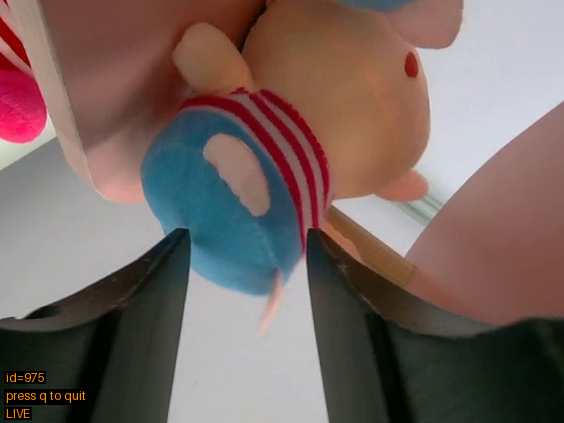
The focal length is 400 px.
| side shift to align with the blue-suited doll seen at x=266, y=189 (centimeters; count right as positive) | 0.7 |
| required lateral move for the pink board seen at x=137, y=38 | left |
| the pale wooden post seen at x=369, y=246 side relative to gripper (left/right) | right |
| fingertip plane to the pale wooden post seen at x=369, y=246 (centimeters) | 4.3 |
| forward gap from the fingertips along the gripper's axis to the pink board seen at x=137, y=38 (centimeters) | 3.9 |
